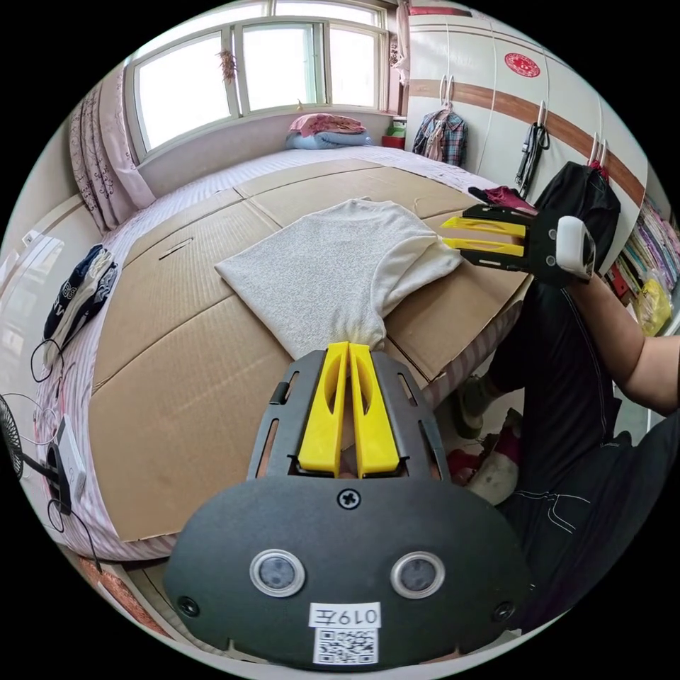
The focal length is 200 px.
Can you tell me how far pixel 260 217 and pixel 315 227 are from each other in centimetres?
30.6

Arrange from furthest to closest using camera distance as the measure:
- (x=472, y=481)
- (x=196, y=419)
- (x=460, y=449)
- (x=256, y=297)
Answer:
1. (x=460, y=449)
2. (x=472, y=481)
3. (x=256, y=297)
4. (x=196, y=419)

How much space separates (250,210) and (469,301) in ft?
2.762

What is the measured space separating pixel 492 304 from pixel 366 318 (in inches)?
12.95

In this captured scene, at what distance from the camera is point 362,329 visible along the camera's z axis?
0.945 ft

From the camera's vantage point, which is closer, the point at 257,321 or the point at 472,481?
the point at 257,321

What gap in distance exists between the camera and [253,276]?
368 mm

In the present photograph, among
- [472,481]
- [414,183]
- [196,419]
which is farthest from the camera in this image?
[414,183]

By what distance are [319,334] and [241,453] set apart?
0.679ft

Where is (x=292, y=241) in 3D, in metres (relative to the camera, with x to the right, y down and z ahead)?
(-0.127, -0.259, 0.451)

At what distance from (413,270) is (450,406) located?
1.029 m

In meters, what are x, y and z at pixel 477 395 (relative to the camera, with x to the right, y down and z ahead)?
(0.702, 0.263, 0.888)

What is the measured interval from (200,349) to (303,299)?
0.221m

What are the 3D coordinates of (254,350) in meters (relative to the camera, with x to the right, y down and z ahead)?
(-0.152, 0.008, 0.322)

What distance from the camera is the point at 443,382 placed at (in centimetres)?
35.0

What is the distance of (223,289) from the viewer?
15.97 inches

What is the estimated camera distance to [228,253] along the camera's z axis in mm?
486

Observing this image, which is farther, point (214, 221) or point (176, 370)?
point (214, 221)

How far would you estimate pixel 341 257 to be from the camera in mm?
395

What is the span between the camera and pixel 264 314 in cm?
31.5

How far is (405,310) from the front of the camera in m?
0.370

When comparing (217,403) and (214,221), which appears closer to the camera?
(217,403)

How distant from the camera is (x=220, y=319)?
1.176ft
